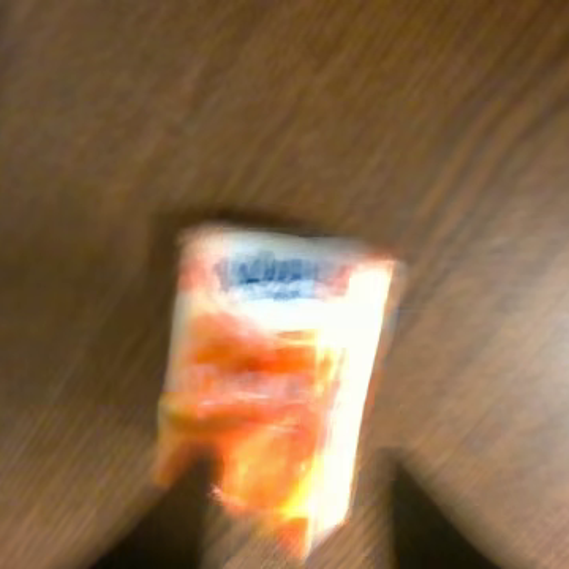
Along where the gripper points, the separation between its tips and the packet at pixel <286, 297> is 4.7 centimetres.
